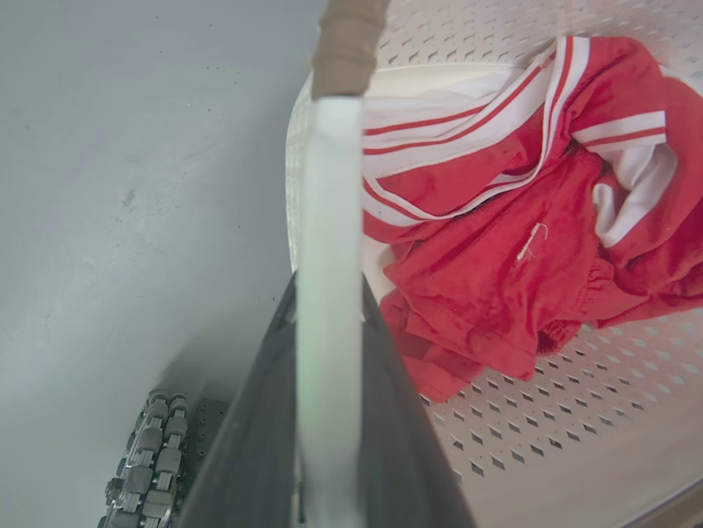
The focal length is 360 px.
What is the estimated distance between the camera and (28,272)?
23.0 cm

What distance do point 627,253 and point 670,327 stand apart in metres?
0.116

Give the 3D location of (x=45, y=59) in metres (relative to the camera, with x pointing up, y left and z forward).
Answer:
(0.125, 0.187, 0.201)

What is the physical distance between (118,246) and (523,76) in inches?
11.50

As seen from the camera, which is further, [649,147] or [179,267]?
[179,267]

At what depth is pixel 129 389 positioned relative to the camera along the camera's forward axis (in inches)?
10.81

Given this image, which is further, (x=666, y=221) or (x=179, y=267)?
(x=179, y=267)

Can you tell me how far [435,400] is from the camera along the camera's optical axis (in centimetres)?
25.4

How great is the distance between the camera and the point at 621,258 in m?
0.221

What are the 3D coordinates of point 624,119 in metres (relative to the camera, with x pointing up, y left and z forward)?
(0.082, -0.155, 0.203)

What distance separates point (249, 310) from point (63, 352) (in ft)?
0.448

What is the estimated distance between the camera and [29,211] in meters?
0.220

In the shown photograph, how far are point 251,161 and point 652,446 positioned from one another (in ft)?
1.038

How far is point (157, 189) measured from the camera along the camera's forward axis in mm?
236

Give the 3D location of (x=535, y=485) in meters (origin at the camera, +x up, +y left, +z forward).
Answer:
(-0.131, -0.108, 0.215)

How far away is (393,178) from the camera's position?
0.729 feet

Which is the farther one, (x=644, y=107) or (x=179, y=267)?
(x=179, y=267)

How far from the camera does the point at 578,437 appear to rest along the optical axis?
23.8cm

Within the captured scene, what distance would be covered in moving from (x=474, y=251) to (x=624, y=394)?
154 mm

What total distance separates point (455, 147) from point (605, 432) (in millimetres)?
209

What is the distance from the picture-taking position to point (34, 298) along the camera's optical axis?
235mm
